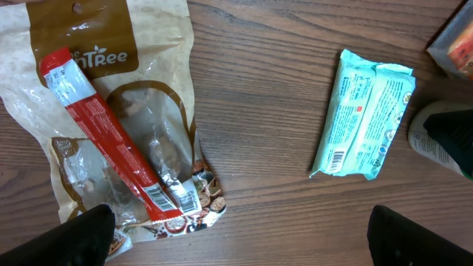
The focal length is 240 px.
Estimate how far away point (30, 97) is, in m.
0.175
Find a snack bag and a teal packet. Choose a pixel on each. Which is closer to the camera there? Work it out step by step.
Snack bag: at (127, 37), depth ≈ 17.8 cm
Teal packet: at (375, 85), depth ≈ 21.8 cm
Compare the depths: 17.8 < 21.8
Closer to the camera: snack bag
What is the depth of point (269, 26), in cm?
20.7
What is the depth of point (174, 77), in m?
0.196
